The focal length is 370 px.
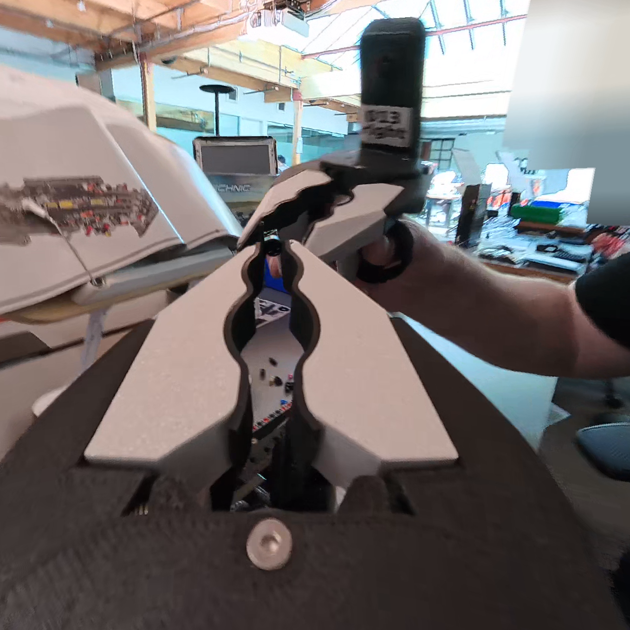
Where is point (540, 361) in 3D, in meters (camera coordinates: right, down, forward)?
(0.246, 0.048, 0.458)

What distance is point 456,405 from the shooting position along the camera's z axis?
78 mm

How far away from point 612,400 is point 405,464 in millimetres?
2400

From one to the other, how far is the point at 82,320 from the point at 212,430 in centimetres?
70.2

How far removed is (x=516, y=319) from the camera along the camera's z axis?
42.2 centimetres

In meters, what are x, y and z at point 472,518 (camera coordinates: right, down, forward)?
(0.022, 0.030, 0.062)

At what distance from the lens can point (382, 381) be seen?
0.08 metres

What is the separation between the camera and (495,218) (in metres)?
2.90

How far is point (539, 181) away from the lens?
4240mm

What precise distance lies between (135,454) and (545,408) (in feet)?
1.86

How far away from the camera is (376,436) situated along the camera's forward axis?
0.231ft

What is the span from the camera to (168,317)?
0.09m

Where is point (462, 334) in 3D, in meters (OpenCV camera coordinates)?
(0.151, 0.017, 0.422)

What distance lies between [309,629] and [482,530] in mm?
29

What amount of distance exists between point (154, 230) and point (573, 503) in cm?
162.1

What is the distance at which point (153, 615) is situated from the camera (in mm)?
44

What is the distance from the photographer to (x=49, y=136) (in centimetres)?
32.6
